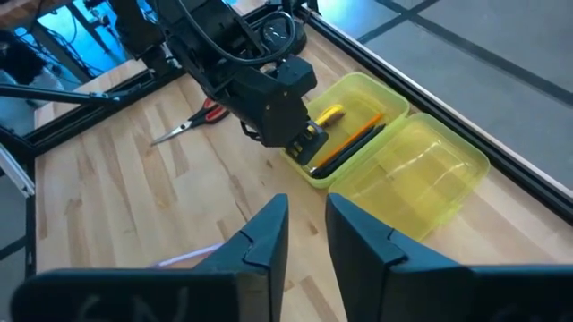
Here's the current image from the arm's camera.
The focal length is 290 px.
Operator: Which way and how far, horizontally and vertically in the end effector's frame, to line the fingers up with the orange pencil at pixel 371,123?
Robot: In the gripper frame, pointing the fingers straight at the orange pencil at pixel 371,123 calls for a shift of 13.8 centimeters right and 6.4 centimeters down.
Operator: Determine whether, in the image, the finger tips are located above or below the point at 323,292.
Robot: In the image, the finger tips are above the point at 323,292.
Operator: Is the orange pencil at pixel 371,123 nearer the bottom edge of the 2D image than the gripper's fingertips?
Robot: No.
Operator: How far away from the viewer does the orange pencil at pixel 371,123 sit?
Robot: The photo places the orange pencil at pixel 371,123 at a depth of 50.4 centimeters.
